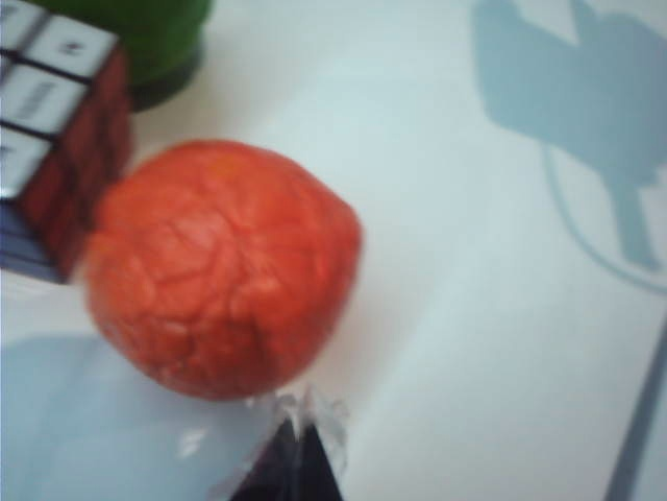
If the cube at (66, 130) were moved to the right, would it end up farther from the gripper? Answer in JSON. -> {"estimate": false}
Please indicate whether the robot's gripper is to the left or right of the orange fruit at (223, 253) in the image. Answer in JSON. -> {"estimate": "right"}
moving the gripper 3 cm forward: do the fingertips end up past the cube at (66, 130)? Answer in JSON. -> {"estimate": false}
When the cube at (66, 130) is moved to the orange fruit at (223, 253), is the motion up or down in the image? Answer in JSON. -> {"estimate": "down"}
